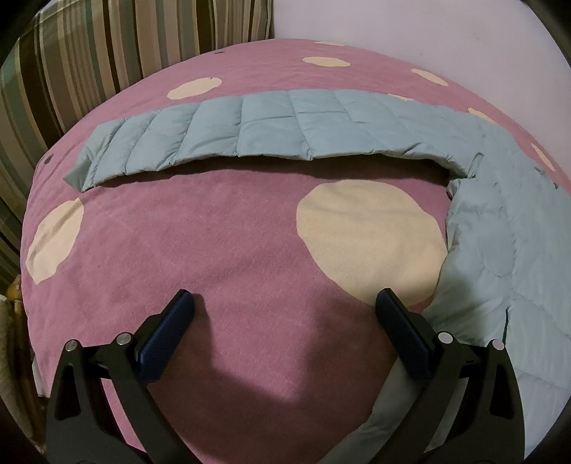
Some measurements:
[request] how about point <410, 72>, is it farther than 15 centimetres from the camera
Yes or no?
[reply] Yes
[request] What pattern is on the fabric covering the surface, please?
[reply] Large polka dots
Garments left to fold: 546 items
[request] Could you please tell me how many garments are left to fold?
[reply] 546 items
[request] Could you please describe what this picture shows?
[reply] A light blue-grey garment with one sleeve stretched out lies on a pink surface with large cream dots, with dark gripper fingers in the foreground.
[request] Looking at this photo, would you say point <360, 311> is nearer to the camera than the point at <286, 129>? Yes or no?
[reply] Yes
[request] Measure point <360, 311> to point <241, 116>, straight line. Answer in centimetres.
[reply] 19.0 centimetres
[request] What is the direct line distance between the point at <286, 129> and point <410, 72>? Answer in centimetres.
[reply] 48.8 centimetres
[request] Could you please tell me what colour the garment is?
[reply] The garment is a light blue-grey.
